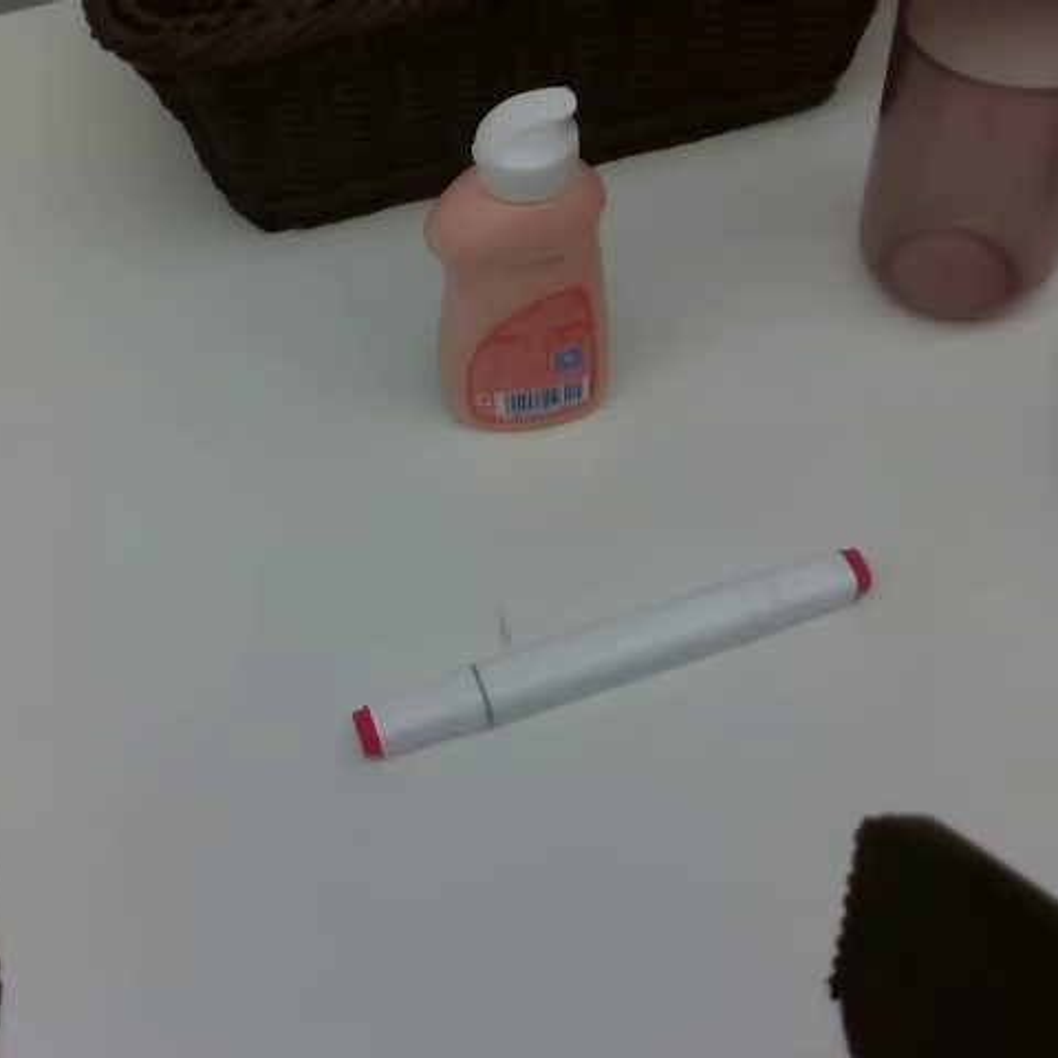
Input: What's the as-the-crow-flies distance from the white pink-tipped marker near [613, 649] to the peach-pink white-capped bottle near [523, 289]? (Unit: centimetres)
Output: 10.9
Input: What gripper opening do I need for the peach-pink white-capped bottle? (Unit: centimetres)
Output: 4.9
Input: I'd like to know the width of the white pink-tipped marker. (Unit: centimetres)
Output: 1.8
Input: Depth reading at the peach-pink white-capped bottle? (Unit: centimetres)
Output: 39.6
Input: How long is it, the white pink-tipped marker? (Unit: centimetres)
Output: 15.6
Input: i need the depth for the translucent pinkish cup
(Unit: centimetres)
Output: 40.6
